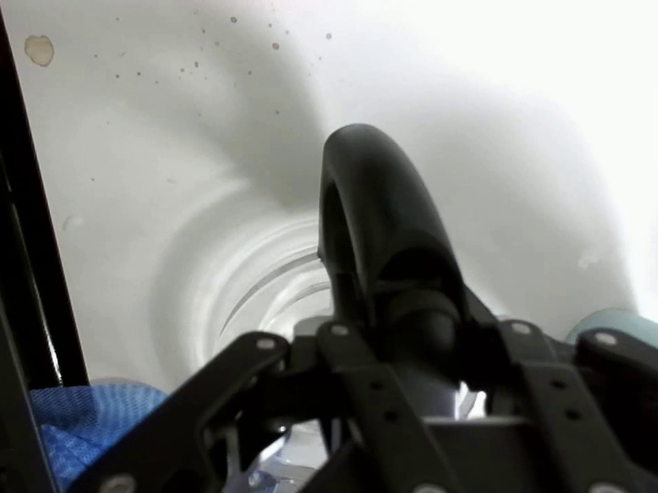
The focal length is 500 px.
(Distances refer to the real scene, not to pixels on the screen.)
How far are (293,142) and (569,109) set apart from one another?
0.144 metres

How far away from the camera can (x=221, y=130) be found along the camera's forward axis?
0.795 feet

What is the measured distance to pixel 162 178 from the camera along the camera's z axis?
245mm

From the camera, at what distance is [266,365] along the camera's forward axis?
0.110 metres

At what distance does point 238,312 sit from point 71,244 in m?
0.092

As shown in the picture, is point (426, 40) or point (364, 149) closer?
point (364, 149)

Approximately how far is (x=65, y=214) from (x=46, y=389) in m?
0.101

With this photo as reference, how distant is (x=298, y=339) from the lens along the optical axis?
13.1 cm

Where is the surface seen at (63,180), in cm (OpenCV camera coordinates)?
(-12.9, -3.2, 23.8)

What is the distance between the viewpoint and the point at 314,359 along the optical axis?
122mm

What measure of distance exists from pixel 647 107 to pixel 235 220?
224 millimetres

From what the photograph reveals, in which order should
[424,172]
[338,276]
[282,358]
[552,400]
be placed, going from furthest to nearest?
[424,172] → [338,276] → [282,358] → [552,400]

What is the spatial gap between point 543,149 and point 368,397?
22.3 cm

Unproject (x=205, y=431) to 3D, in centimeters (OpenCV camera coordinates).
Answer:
(-2.3, 3.4, 9.0)

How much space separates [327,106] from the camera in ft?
0.810

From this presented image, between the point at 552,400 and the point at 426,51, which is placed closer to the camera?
the point at 552,400

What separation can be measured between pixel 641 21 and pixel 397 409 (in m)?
0.259

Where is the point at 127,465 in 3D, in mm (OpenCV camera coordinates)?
(-33, 36, 81)

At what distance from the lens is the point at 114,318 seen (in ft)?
0.867

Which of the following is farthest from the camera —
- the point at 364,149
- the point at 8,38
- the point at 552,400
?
the point at 8,38

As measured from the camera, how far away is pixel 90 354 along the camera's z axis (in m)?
0.269

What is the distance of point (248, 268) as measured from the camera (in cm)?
26.7

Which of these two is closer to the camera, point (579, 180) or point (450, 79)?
point (450, 79)
